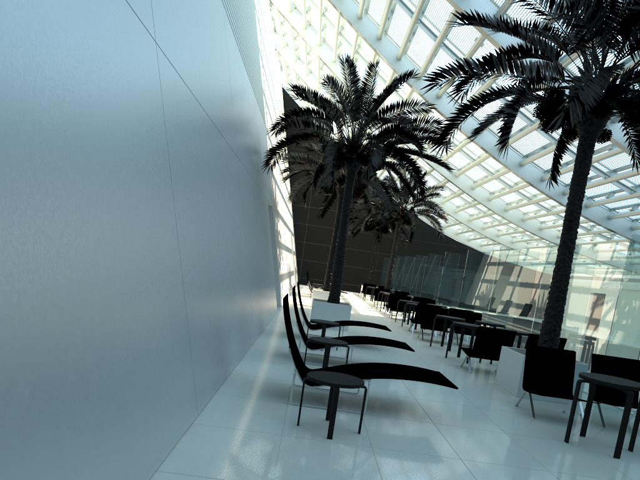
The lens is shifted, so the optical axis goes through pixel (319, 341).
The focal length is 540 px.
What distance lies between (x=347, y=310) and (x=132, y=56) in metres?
10.2

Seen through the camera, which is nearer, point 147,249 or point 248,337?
point 147,249

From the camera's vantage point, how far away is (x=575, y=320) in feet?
33.9

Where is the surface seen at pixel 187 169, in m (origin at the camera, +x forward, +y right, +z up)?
(5.49, -1.33, 1.74)

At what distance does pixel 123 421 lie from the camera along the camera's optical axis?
3.21 metres

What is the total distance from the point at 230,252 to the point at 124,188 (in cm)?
435

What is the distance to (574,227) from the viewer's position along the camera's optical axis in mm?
8455

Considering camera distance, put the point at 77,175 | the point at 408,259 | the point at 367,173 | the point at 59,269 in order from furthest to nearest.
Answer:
the point at 408,259, the point at 367,173, the point at 77,175, the point at 59,269

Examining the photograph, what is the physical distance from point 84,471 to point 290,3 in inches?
1026

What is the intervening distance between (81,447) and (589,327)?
9.36 m

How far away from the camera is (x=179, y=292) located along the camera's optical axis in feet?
15.6

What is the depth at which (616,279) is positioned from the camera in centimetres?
914

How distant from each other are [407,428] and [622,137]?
12.0 meters

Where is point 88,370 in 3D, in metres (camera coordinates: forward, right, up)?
(2.78, -1.18, -0.15)

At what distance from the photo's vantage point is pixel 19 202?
2247 mm

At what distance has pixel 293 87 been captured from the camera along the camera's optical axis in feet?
45.6

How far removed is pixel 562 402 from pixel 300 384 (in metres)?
4.16

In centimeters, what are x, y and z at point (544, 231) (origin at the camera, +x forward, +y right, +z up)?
(2596, 1070, 523)

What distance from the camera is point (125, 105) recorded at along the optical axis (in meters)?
3.71

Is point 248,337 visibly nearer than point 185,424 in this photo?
No

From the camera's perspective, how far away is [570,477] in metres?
4.89

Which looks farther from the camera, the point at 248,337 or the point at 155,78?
the point at 248,337

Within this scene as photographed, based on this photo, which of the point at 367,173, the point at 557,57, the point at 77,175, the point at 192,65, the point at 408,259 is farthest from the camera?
the point at 408,259
